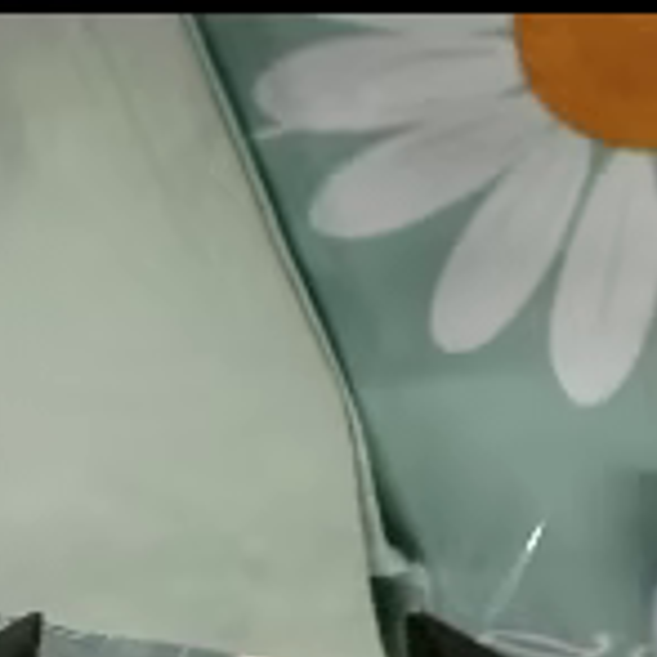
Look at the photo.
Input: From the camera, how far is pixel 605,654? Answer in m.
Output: That's 0.213 metres.
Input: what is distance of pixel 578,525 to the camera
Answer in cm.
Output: I'd say 19.6 centimetres.
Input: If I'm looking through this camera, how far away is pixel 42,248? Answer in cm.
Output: The camera is 20.5 centimetres from pixel 42,248.
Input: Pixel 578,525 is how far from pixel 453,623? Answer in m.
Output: It's about 0.044 metres.
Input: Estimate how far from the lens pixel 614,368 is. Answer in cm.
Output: I'd estimate 17.3 centimetres.
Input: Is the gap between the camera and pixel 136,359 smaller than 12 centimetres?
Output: Nope.
